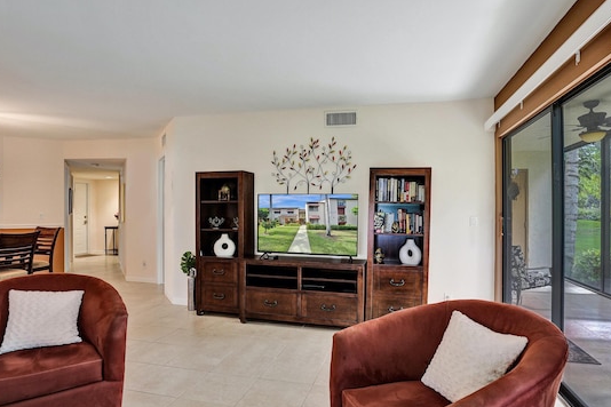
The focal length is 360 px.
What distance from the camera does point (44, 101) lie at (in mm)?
4227

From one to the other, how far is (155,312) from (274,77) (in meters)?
3.21

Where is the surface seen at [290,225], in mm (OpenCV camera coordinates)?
(-180, 269, 4273)

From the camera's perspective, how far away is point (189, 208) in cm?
488

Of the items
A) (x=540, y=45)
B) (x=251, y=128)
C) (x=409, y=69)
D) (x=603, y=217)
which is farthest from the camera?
(x=251, y=128)

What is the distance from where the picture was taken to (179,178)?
16.2 ft

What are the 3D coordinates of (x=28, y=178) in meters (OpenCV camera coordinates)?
(-4.82, -0.42, 6.40)

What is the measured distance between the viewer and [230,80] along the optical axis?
3508mm

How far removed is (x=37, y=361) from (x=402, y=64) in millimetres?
3265

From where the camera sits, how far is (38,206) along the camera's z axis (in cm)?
647

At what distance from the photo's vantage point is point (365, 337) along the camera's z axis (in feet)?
5.89

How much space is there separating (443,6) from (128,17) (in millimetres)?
1973

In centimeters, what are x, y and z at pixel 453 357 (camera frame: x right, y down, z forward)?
(68, 71, 162)

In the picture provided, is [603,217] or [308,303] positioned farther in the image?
[308,303]

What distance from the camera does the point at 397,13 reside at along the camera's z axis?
2260mm

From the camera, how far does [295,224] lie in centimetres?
425

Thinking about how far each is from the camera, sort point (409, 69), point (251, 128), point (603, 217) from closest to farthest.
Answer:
point (603, 217)
point (409, 69)
point (251, 128)

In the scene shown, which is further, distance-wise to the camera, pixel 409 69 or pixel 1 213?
pixel 1 213

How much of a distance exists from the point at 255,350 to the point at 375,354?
1.82m

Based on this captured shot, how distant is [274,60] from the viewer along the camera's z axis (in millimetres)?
2999

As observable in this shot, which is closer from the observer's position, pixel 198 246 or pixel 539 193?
pixel 539 193

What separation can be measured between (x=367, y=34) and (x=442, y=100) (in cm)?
178

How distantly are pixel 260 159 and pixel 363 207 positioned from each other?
1441 millimetres
